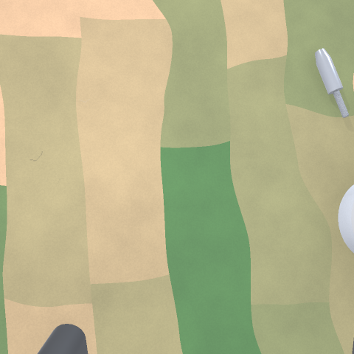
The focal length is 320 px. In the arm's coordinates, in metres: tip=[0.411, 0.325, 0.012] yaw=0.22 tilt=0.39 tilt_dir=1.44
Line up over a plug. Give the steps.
Plug: pixel (330, 78)
Where the gripper would land: (202, 297)
Error right in the image ≈ 0.083 m
Error up in the image ≈ 0.131 m
Image right, in the arm's axes = (cos(yaw), sin(yaw)) = (cos(0.22), sin(0.22)) = (0.976, 0.218)
Image up, in the arm's axes = (-sin(yaw), cos(yaw)) = (-0.218, 0.976)
Move = error right × image right + error up × image up = 0.083 × (0.976, 0.218) + 0.131 × (-0.218, 0.976) = (0.052, 0.146) m
Goal = tip + move = (0.411, 0.325) + (0.052, 0.146) = (0.463, 0.471) m
Distance to move = √(0.052² + 0.146²) = 0.155 m
Lined up to begin with (within 0.02 m)? 0.155 ≥ 0.02, so no
